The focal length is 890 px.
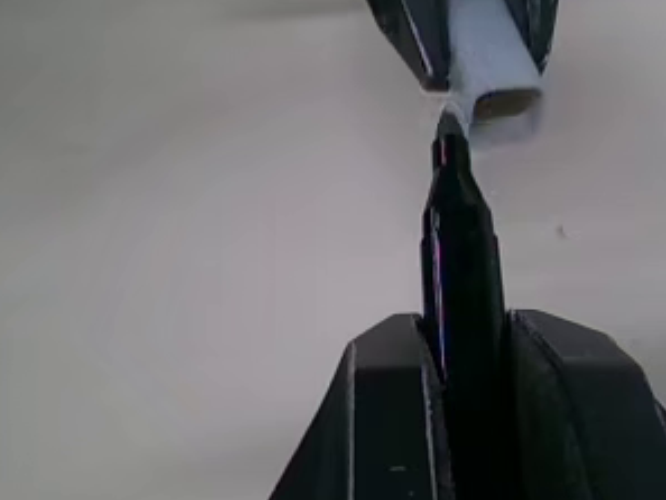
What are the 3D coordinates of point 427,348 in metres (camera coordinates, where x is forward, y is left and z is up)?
(0.087, -0.009, -0.010)

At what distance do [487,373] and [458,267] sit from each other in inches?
0.53

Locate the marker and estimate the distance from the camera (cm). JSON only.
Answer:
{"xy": [460, 267], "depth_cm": 9.6}

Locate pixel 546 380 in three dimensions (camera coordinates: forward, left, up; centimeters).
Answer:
(7.5, -1.8, -1.1)

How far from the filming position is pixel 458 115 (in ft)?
0.379

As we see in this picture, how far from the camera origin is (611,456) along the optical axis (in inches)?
2.55

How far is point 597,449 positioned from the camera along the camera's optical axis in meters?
0.065

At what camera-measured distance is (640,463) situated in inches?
2.54

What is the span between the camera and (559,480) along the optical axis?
0.068 m

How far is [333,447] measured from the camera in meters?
0.070

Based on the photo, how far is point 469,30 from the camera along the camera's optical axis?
120 millimetres

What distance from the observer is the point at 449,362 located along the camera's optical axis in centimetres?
9.0
